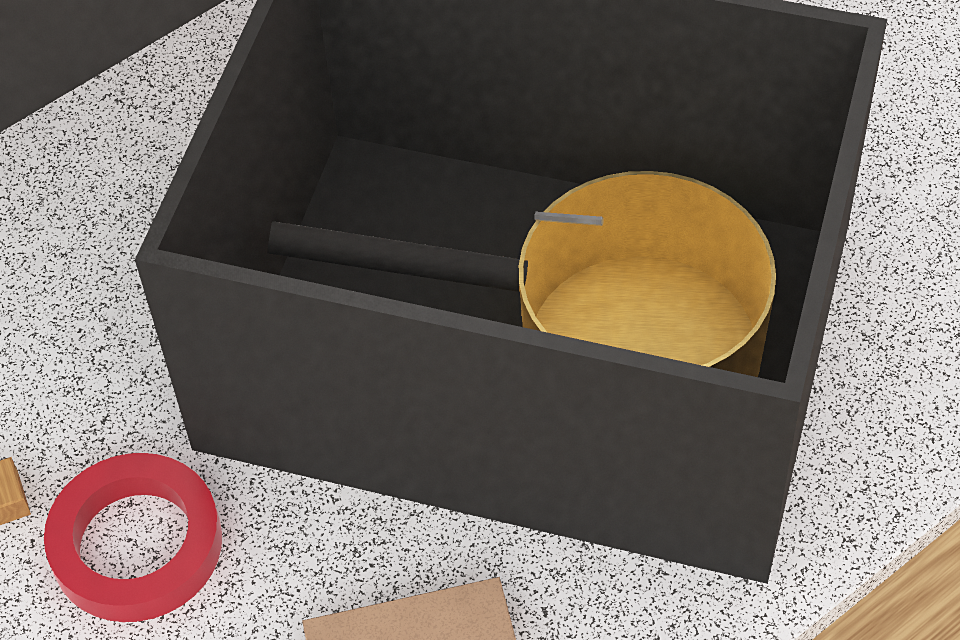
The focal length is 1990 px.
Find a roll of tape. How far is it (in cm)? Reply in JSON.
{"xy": [157, 584], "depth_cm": 128.1}
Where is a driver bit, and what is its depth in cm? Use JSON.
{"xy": [569, 218], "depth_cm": 133.3}
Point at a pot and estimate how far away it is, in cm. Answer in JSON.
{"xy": [612, 276], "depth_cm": 142.8}
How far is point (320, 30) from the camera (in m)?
1.42
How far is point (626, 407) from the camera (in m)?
1.17
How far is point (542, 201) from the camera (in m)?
1.47
